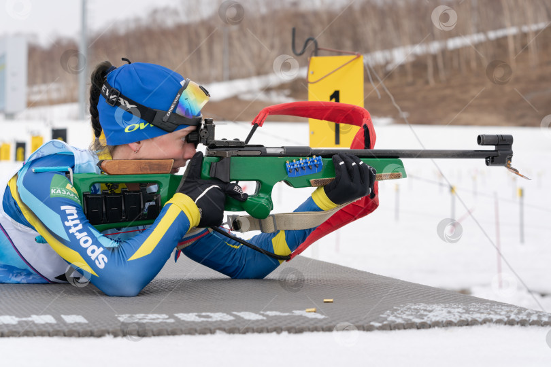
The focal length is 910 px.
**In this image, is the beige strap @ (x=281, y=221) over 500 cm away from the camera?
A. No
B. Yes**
A

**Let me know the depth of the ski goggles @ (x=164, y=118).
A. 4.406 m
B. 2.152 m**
B

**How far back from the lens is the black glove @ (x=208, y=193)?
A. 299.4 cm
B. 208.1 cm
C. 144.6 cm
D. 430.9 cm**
B

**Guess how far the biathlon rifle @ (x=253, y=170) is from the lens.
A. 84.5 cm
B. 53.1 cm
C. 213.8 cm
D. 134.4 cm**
C

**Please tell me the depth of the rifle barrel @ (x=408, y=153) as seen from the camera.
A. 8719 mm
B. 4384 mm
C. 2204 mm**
C

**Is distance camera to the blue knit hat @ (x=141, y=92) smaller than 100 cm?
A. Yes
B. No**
B

